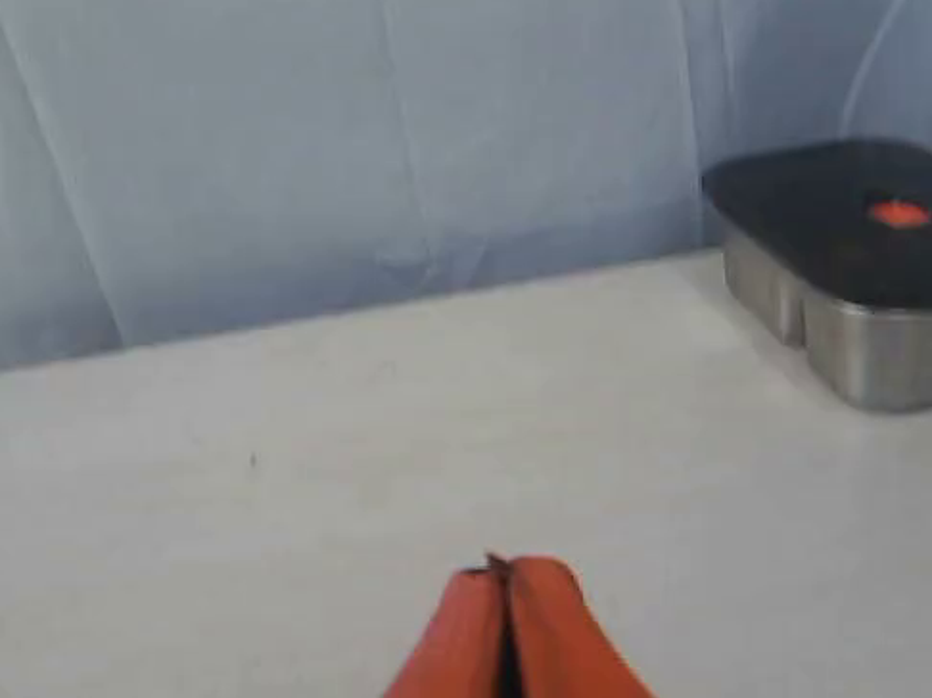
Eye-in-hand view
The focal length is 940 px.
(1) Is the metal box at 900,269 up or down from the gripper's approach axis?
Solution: down
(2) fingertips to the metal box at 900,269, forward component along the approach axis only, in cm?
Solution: 37.8 cm
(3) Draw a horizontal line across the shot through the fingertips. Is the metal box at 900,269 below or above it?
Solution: above
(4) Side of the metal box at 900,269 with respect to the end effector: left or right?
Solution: right
